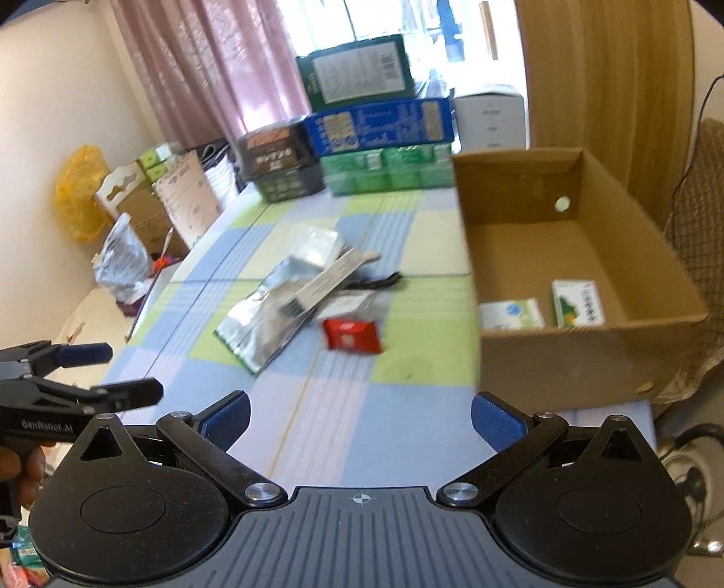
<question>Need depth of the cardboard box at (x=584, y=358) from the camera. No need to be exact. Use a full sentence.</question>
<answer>Along the camera's viewing axis, the cardboard box at (x=584, y=358) is 8 inches out.</answer>
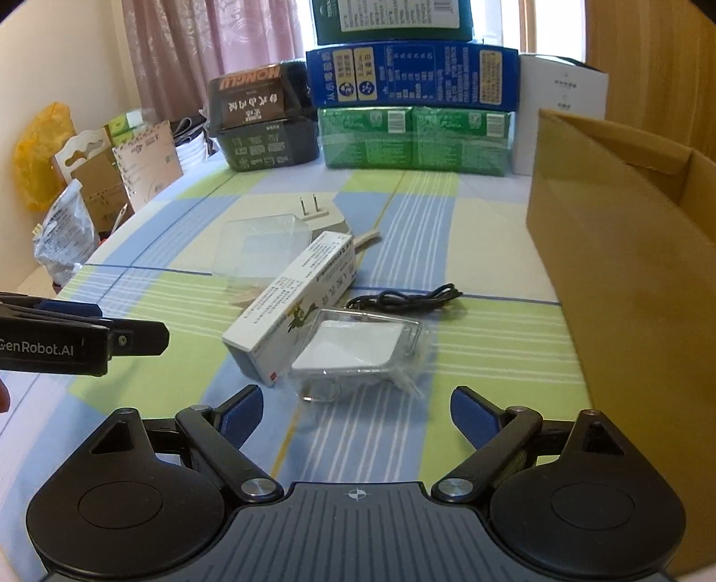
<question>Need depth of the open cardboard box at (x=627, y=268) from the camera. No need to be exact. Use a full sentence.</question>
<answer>Along the camera's viewing axis, the open cardboard box at (x=627, y=268) is 5 inches out.</answer>
